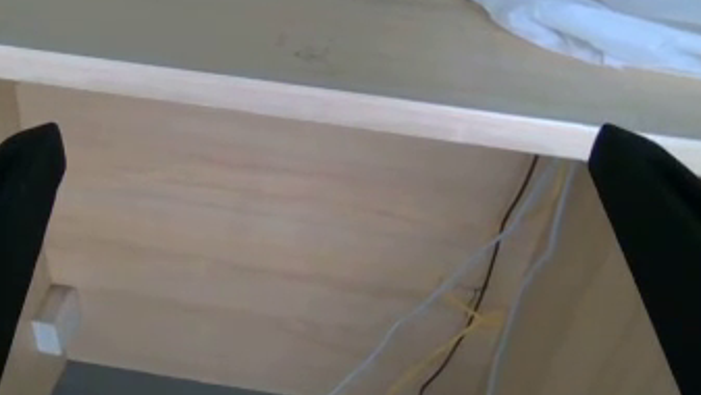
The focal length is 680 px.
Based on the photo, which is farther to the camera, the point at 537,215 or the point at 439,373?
the point at 439,373

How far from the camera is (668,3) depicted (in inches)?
12.95

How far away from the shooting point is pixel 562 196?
2.750 feet

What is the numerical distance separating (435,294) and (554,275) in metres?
0.19

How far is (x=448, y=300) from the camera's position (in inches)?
39.11

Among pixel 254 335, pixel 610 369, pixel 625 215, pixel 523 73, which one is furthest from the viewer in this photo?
pixel 254 335

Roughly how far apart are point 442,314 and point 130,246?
0.47m

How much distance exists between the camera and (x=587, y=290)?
75.6 cm

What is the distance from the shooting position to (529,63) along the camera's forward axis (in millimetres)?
341

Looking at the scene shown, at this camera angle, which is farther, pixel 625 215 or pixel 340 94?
pixel 340 94

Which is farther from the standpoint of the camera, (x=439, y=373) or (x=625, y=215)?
(x=439, y=373)

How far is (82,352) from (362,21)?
993 mm

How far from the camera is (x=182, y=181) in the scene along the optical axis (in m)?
0.90

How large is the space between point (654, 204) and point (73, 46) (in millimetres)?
267

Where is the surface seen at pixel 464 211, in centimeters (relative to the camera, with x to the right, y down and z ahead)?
(14.1, 1.8, 89.5)

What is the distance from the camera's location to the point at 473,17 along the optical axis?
0.37 meters

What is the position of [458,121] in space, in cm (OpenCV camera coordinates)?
(4.6, -3.3, 30.8)

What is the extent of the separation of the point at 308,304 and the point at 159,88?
75.5cm

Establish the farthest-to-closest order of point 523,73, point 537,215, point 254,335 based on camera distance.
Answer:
point 254,335 → point 537,215 → point 523,73

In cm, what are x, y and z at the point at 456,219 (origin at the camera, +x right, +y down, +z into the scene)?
(13.2, 2.9, 90.3)

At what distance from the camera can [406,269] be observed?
965mm

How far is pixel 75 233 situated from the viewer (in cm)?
96.7

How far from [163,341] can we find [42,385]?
205 millimetres
